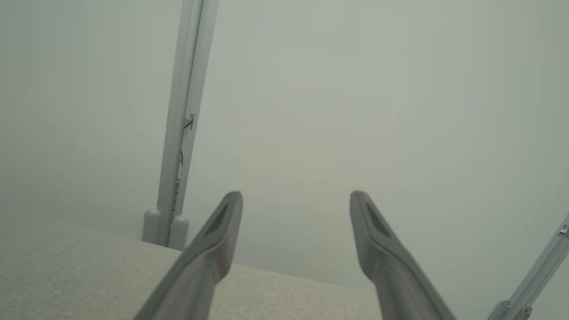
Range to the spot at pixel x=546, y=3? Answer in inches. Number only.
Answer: 20.4
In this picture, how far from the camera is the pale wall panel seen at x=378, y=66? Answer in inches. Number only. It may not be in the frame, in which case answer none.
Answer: 22.2
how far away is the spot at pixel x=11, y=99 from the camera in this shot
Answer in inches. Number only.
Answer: 23.5
